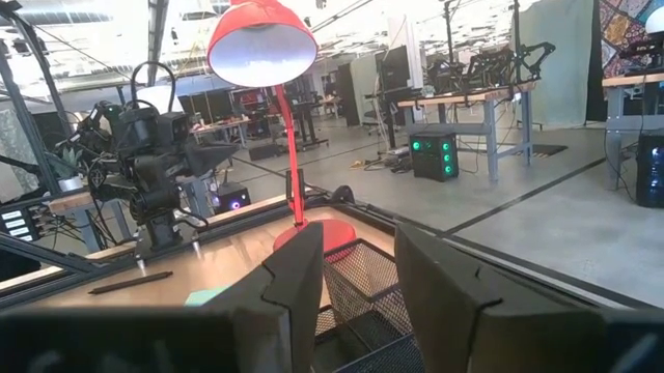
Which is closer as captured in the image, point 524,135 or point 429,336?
point 429,336

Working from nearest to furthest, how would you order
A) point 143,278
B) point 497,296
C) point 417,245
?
1. point 497,296
2. point 417,245
3. point 143,278

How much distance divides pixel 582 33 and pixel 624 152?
1811 mm

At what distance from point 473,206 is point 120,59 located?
4163 millimetres

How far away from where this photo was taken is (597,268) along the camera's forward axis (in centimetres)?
169.1

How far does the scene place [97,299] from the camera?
567mm

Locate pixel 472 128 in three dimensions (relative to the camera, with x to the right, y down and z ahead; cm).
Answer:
(135.4, -54.5, 324.1)

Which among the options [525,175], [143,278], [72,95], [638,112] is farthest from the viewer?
[72,95]

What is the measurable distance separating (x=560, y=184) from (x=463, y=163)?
112.5 centimetres

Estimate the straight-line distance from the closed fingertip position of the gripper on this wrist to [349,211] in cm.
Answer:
62.1

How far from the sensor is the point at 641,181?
7.621 ft

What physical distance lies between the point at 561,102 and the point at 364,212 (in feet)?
14.673

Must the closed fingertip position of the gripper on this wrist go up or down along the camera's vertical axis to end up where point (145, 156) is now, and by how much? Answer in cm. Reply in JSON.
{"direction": "up", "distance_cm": 6.8}

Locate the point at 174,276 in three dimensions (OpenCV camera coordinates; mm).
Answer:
(-283, 163, 604)

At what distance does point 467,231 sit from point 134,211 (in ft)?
7.044

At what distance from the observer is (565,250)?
1898 millimetres

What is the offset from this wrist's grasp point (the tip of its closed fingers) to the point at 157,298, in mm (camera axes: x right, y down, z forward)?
(-288, 162, 424)

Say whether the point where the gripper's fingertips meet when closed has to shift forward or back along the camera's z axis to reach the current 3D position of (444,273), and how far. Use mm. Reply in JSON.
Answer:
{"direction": "back", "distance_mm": 38}

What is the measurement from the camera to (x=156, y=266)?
25.80 inches

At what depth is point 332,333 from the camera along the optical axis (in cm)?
37.5

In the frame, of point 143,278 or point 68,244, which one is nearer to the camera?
point 143,278

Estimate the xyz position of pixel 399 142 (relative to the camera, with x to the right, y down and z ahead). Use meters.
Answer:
(0.925, -0.587, 4.596)

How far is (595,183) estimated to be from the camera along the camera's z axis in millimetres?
2689

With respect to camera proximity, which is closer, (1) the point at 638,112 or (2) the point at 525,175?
(1) the point at 638,112

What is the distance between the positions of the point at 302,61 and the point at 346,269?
26.8cm

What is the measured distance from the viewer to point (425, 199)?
119.94 inches

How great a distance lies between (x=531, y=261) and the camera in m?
1.858
